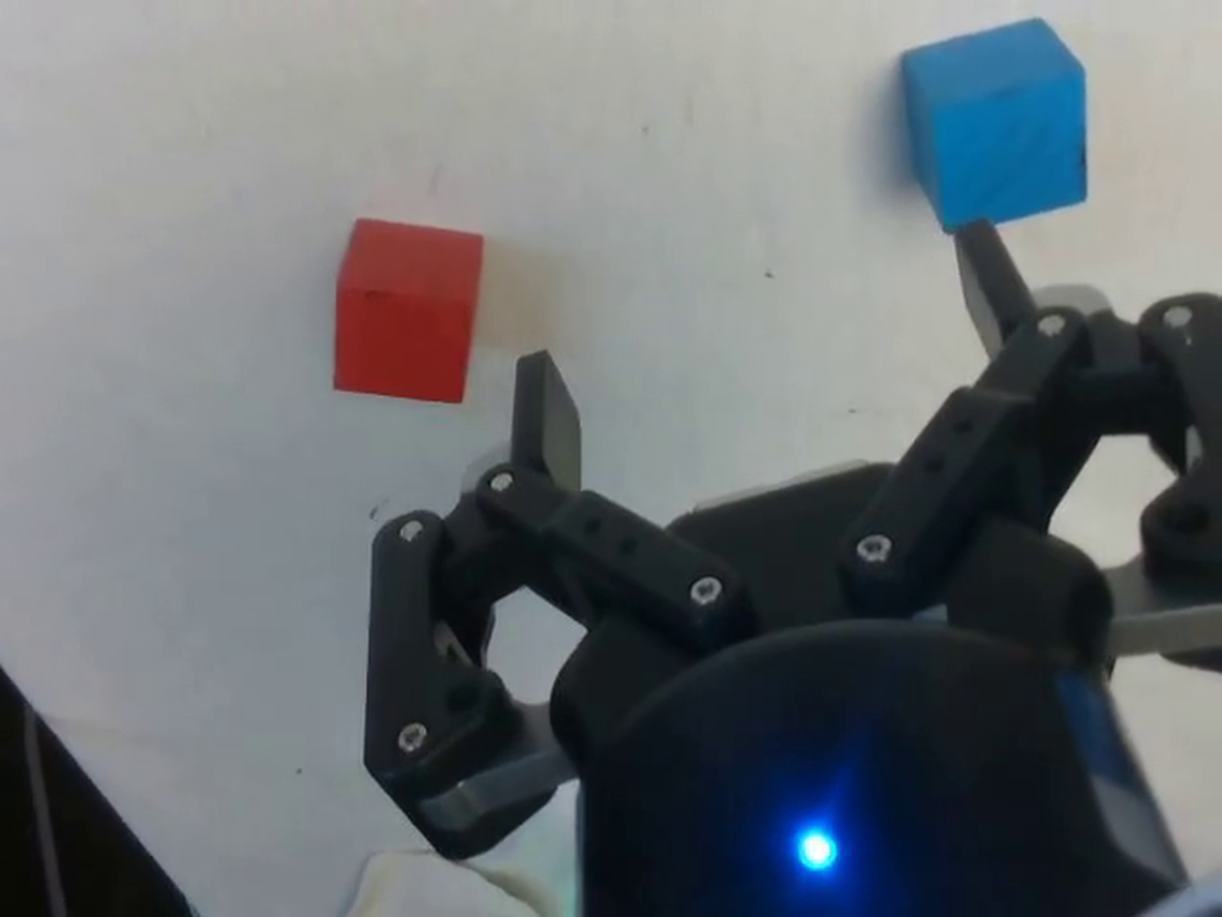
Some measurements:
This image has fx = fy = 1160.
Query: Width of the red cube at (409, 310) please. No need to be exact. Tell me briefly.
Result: The red cube at (409, 310): about 49 mm.
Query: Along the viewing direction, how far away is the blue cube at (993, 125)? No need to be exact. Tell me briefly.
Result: I'd estimate 384 mm.
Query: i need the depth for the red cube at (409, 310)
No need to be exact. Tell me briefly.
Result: 425 mm from the camera.
